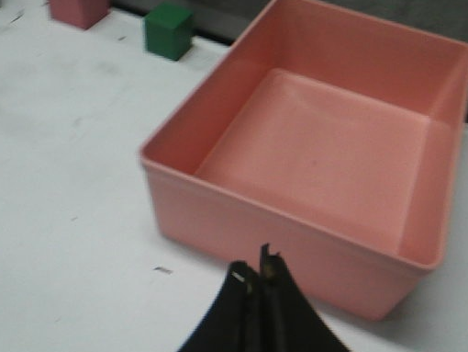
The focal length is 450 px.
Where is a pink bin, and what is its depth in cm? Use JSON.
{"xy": [314, 145], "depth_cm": 52.1}
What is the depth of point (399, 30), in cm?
51.9
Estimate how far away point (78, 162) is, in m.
0.476
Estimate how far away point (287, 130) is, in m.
0.536
